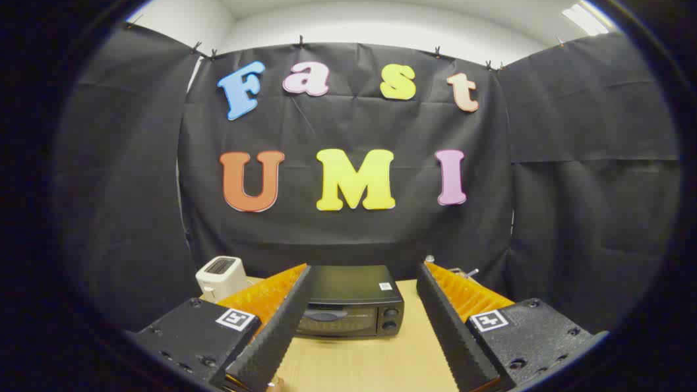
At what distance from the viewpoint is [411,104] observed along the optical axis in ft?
3.348

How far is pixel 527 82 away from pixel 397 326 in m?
1.467

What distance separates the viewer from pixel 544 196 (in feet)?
2.433

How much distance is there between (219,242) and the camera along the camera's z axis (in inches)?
35.53

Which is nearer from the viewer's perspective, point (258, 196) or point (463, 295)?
point (463, 295)

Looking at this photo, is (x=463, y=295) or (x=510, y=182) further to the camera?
(x=510, y=182)

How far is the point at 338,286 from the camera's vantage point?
527 mm

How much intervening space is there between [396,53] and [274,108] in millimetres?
820

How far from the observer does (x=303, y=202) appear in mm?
953

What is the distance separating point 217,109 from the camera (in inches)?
36.73

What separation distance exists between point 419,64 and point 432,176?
81.2cm

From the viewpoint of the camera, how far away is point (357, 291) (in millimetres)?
501

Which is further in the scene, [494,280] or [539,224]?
[494,280]

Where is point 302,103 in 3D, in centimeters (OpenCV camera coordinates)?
(-24.0, -52.3, 97.1)

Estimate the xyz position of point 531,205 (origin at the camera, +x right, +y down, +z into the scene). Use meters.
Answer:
(0.945, 0.069, 0.825)

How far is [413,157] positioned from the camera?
1.012m

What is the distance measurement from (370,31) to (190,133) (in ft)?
4.276

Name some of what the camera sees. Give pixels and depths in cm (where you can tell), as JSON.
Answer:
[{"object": "white pop-up toaster", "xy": [221, 275], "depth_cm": 57.9}, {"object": "wooden table", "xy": [370, 365]}, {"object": "black toaster oven", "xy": [351, 304], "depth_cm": 44.7}]
